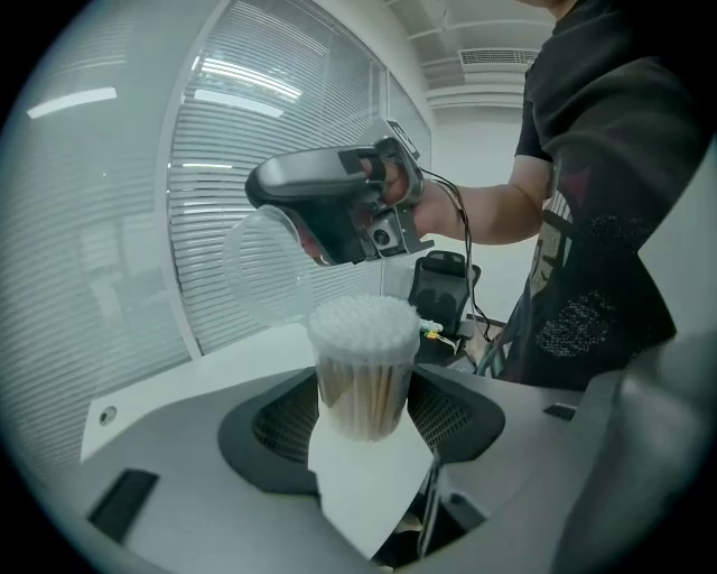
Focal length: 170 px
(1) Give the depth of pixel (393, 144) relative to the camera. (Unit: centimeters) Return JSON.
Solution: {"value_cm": 12.5}
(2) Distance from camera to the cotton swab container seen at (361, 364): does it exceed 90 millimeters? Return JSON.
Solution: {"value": false}
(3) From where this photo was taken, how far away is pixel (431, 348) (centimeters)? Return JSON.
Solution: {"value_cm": 94.5}
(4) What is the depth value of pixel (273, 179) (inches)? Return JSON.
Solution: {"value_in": 3.3}
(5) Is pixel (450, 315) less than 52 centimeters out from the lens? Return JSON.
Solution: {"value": false}
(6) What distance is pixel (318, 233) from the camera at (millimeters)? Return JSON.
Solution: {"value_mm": 141}
